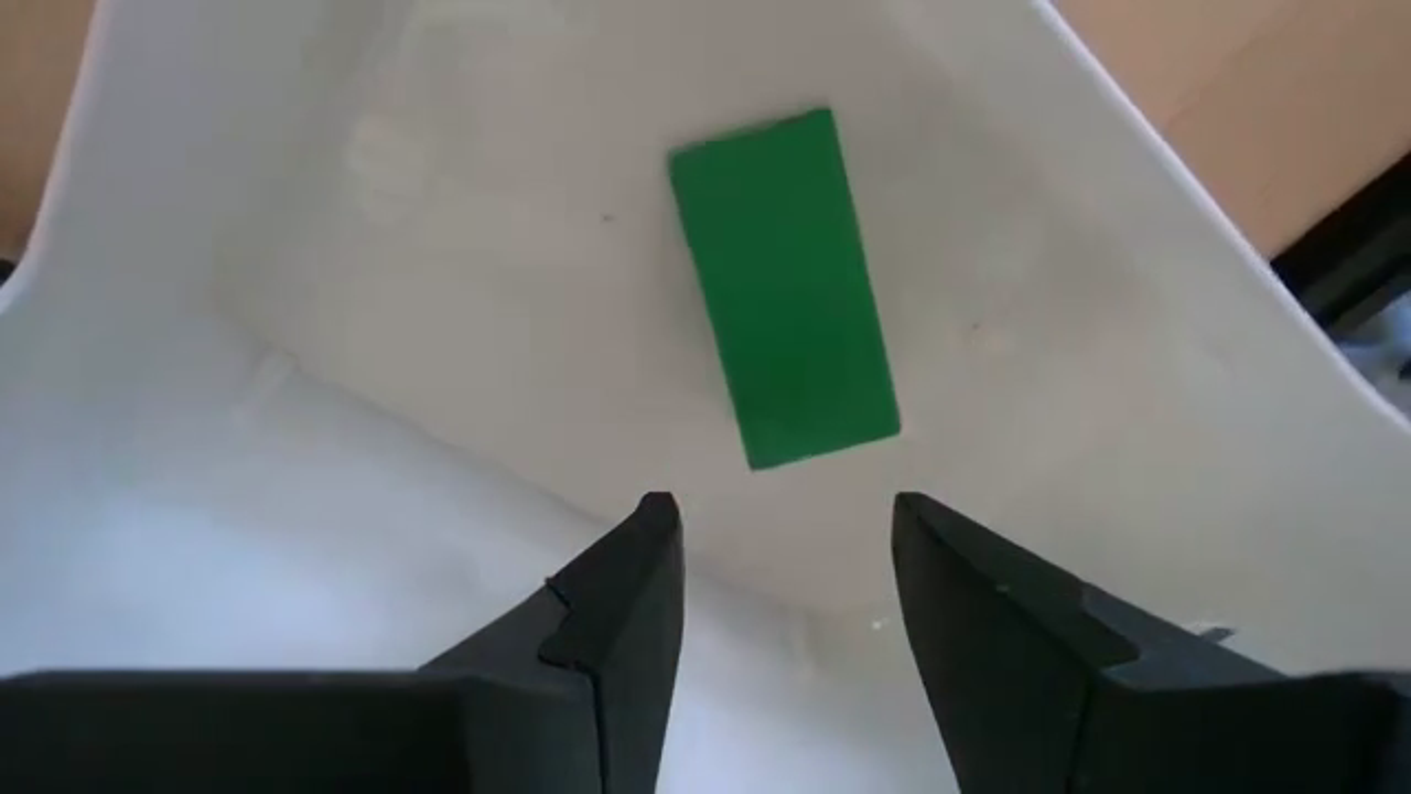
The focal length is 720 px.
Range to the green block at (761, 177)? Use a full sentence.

The green block at (761, 177) lies at roughly 12.3 centimetres from the camera.

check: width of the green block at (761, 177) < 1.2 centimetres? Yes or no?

No.

